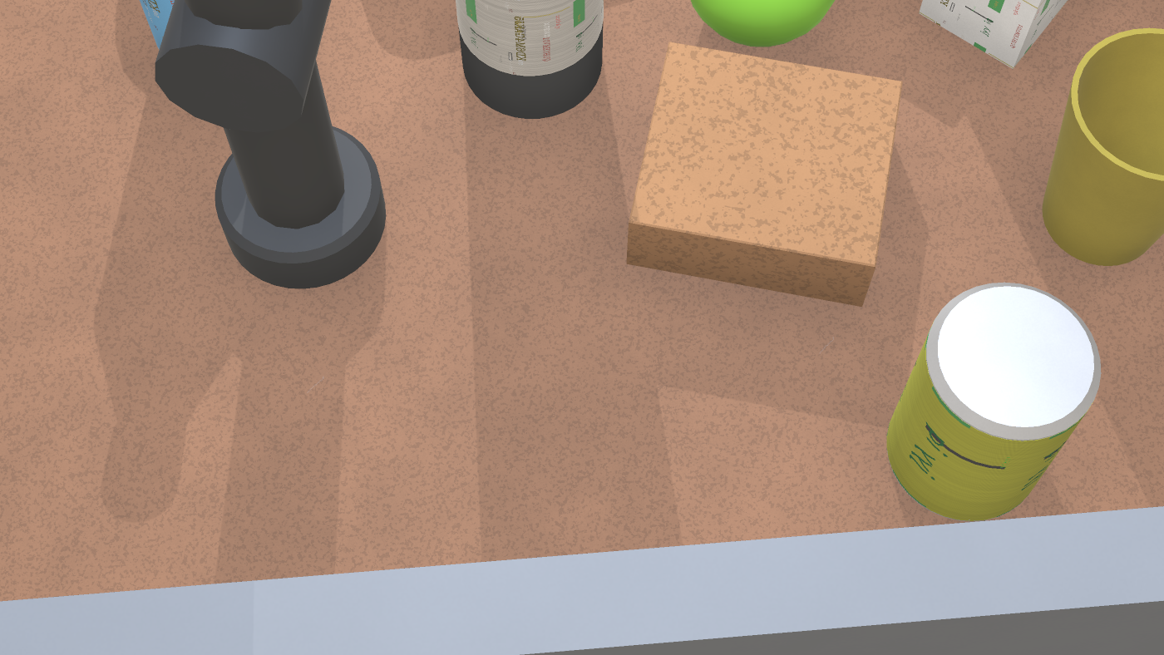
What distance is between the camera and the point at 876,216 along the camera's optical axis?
2.644 ft

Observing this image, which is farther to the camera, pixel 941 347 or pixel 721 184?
pixel 721 184

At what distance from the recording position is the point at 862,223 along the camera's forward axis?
804 mm

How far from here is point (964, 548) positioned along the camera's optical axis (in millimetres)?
342

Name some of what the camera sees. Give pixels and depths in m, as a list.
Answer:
- cup [1130,125]: 0.835 m

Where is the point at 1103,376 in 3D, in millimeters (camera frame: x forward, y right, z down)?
(817, 258, 24)

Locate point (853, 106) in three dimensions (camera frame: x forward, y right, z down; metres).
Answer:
(0.834, 0.137, -0.111)

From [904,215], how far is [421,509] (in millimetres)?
292

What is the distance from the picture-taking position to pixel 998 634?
0.350m

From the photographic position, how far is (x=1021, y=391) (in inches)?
27.29

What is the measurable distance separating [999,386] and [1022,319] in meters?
0.034

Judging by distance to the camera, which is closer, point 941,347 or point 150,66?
point 941,347

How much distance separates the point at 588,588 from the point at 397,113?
1.904ft

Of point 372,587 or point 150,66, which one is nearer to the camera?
point 372,587

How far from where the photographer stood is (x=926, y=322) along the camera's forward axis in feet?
2.723

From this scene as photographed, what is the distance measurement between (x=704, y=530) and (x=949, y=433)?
133mm

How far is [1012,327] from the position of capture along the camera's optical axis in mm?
706

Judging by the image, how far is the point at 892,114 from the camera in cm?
83.2
